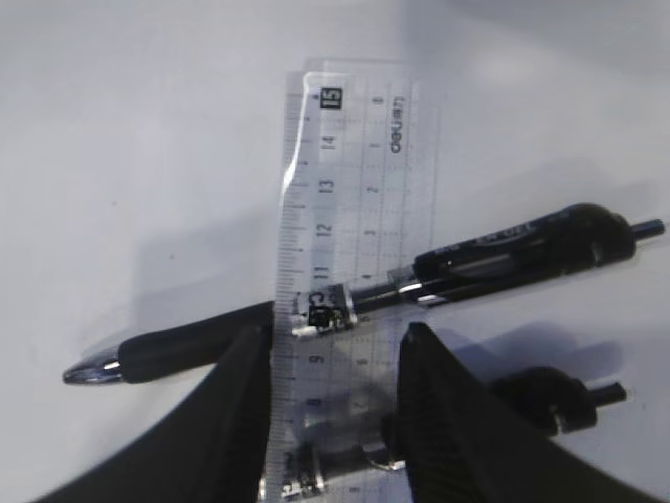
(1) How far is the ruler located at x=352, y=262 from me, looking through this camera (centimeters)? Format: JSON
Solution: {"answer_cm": 13}
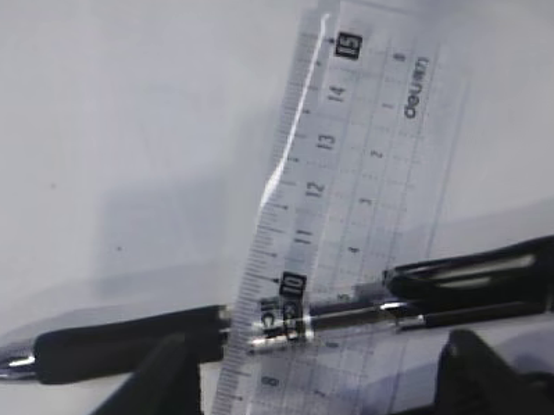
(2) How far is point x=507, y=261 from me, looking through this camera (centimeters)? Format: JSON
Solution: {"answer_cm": 14}
